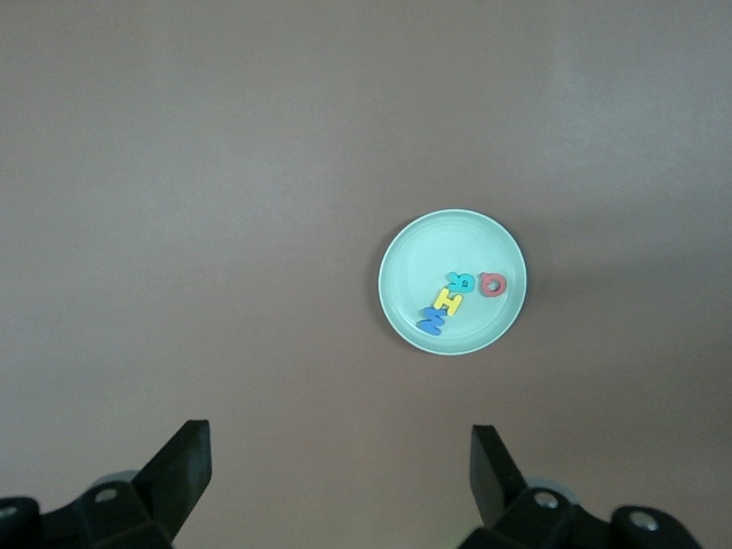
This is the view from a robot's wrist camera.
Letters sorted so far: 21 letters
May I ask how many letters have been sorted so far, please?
21 letters

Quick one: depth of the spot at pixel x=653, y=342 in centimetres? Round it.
63cm

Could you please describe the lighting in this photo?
The lighting is rather dim and soft, with faint shadows around the plate.

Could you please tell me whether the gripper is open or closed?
The gripper is open, with its two black fingers spread wide apart.

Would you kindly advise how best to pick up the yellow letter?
Pinch it gently by its edges from above, taking care not to disturb the letters beside it.

